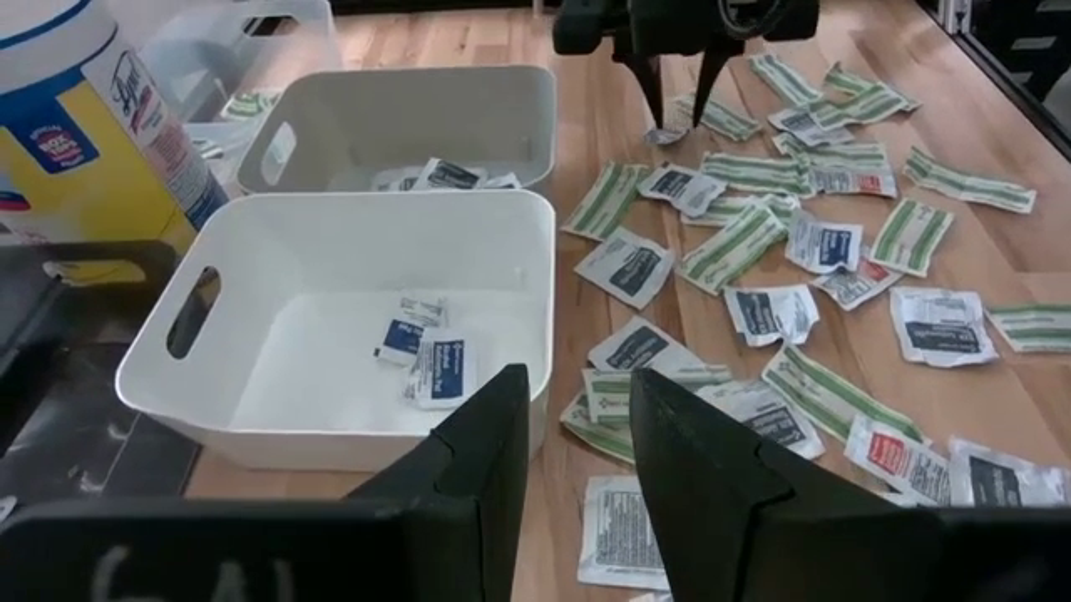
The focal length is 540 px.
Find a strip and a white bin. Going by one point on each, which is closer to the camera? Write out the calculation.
Strip: pixel (973, 189), depth ≈ 39.6 cm
White bin: pixel (280, 393), depth ≈ 31.7 cm
Compare the depths: 31.7 < 39.6
Closer: white bin
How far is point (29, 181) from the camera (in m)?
0.263
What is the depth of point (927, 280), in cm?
34.7
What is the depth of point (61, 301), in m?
0.331
